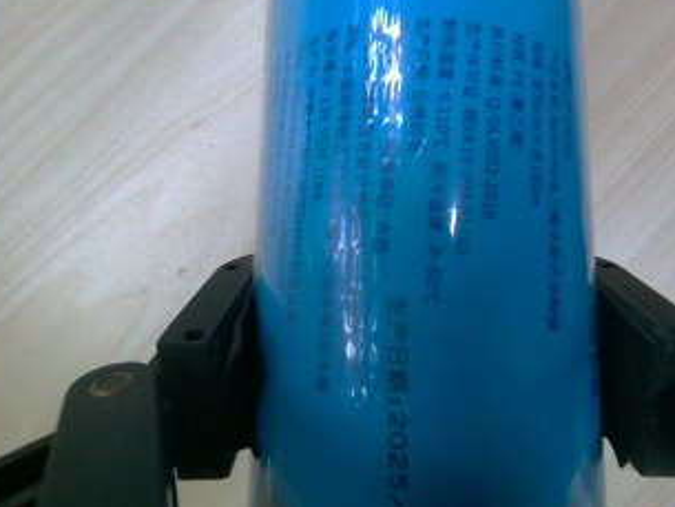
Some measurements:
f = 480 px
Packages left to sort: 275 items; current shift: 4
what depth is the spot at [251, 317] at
8.3 centimeters.

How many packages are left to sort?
275 items

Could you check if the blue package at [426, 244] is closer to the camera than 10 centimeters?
Yes.

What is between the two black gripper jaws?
a blue roll-shaped package

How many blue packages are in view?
There is one blue package.

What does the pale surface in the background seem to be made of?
wood or a wood-look material

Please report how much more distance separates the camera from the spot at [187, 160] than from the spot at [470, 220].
10.4 centimeters.

